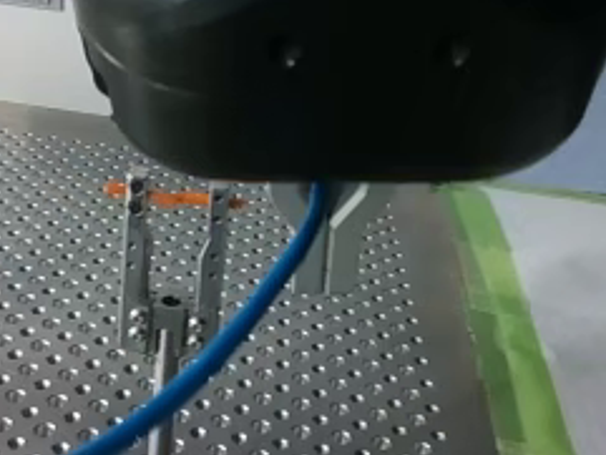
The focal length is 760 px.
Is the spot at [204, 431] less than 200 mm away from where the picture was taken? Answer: No.
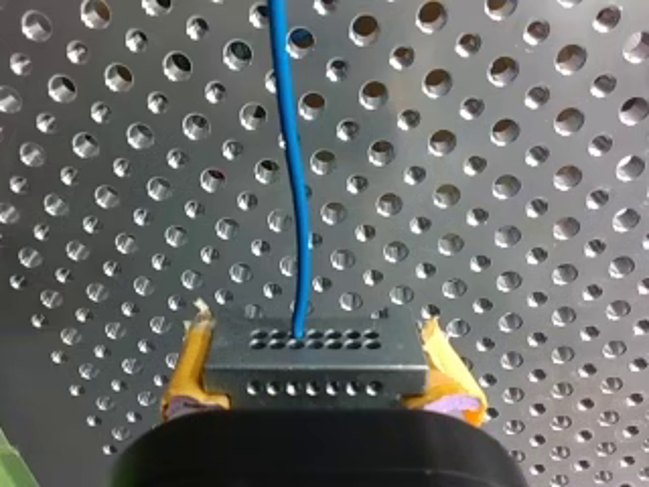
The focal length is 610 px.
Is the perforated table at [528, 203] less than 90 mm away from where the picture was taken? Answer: No.
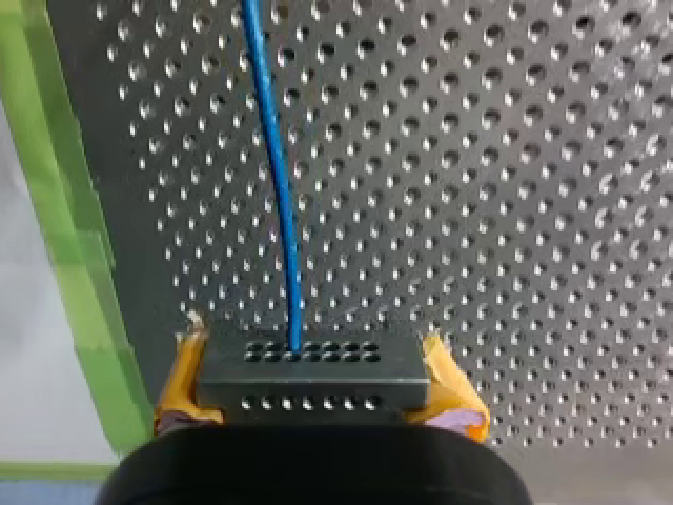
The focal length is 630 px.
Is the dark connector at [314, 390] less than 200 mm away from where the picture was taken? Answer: Yes.
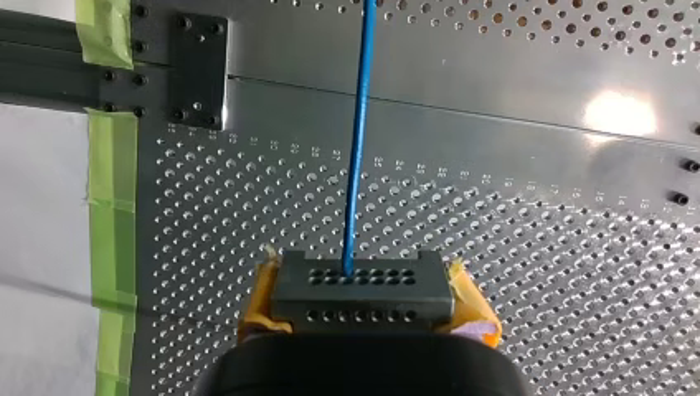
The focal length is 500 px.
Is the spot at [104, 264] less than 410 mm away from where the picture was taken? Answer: No.
